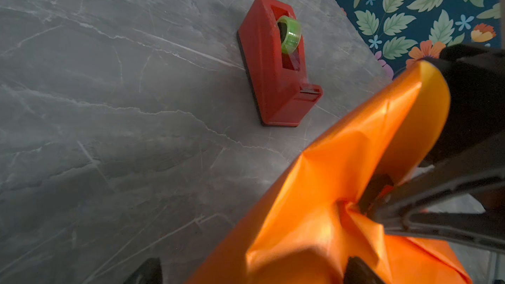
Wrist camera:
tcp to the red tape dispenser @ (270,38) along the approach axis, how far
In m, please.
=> The red tape dispenser: 0.248 m.
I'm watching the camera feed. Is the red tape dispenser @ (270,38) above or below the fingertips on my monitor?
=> The red tape dispenser @ (270,38) appears above the fingertips in the shot.
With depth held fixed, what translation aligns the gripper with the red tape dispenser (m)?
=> Move 0.015 m to the right and 0.056 m up to align with the red tape dispenser.
